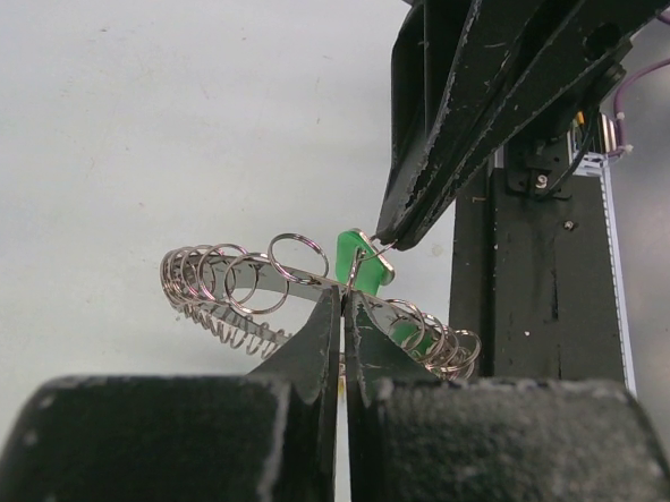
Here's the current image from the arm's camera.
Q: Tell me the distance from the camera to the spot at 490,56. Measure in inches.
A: 4.6
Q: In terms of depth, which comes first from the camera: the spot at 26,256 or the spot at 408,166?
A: spot at 408,166
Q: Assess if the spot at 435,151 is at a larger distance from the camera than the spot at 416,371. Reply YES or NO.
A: YES
